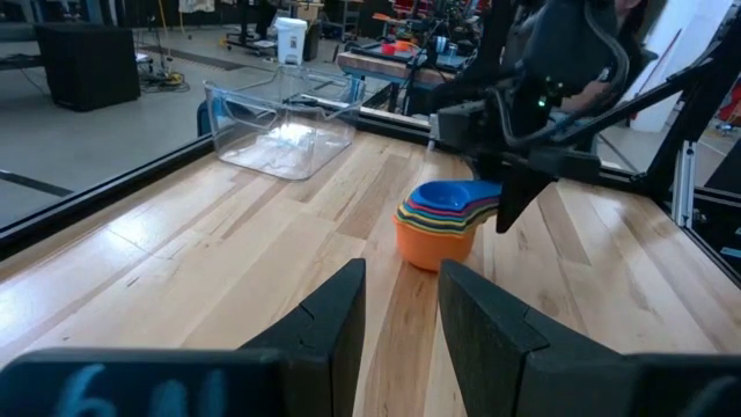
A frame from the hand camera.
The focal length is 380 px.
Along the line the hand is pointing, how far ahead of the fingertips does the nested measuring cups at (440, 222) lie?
About 22.8 cm along the axis.

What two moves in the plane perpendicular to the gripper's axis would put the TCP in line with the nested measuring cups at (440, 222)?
Go 5.2 cm right and 7.4 cm down.

